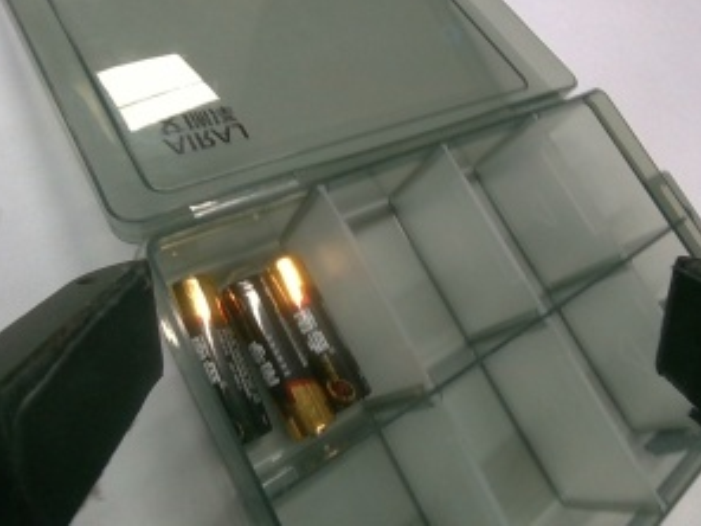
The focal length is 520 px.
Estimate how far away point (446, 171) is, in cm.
16.9
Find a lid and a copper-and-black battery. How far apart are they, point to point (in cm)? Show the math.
Lid: pixel (240, 69), depth ≈ 19.7 cm
Copper-and-black battery: pixel (204, 321), depth ≈ 14.1 cm
Offset in the image plane ≈ 8.8 cm
Depth offset = 19.7 - 14.1 = 5.6 cm
Distance = sqrt(offset in the image plane^2 + depth offset^2) = sqrt(8.8^2 + 5.6^2) = 10.4 cm
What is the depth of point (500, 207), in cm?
21.9
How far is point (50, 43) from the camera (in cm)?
17.1
